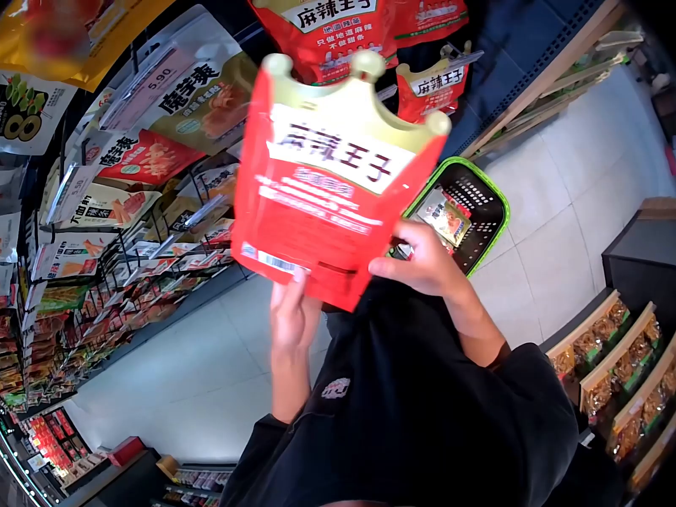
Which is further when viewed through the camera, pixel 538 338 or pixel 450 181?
pixel 538 338

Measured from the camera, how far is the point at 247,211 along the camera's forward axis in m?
0.27

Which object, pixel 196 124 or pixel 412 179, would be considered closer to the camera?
pixel 412 179

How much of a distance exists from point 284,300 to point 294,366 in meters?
0.11

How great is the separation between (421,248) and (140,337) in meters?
1.90

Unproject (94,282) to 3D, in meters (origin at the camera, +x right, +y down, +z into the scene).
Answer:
(-0.776, 0.089, 0.561)

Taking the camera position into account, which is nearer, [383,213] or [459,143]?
[383,213]

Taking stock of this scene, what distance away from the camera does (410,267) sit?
26.9 centimetres

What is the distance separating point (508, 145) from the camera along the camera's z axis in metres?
1.25

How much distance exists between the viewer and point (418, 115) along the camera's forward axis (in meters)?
0.64

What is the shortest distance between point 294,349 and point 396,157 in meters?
0.26

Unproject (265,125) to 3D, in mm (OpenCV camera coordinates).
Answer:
(-64, -118, 213)

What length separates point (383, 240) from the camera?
273 mm

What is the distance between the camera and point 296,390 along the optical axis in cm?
35.8

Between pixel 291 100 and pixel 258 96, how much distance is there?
0.03m

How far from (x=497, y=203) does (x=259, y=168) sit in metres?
1.04

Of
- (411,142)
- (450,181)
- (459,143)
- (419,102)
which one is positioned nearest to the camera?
(411,142)

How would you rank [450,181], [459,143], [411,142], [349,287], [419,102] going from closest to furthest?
1. [411,142]
2. [349,287]
3. [419,102]
4. [459,143]
5. [450,181]

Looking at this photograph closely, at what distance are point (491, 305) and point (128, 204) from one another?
168.7 cm

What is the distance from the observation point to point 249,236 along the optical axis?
289 millimetres

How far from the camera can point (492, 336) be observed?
1.063 feet

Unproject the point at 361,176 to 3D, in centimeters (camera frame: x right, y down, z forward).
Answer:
(2.2, -6.9, 22.8)

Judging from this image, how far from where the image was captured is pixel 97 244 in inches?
15.69
